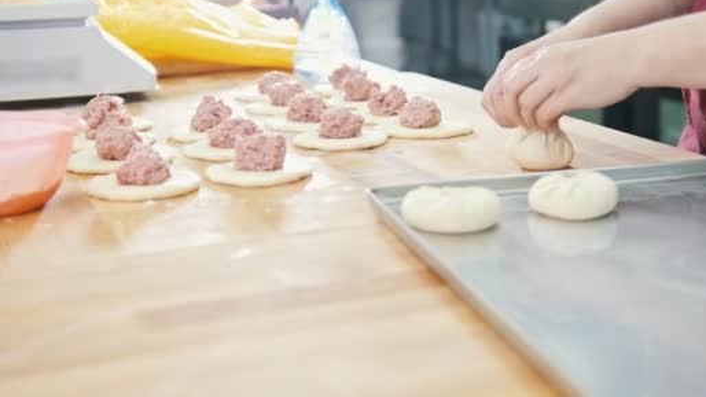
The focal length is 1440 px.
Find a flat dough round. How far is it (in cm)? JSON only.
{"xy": [146, 191], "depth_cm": 144.8}
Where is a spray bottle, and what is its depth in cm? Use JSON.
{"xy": [323, 21], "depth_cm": 220.2}
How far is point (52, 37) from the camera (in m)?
1.940
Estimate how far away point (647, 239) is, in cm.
126.6
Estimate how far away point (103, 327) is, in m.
1.122
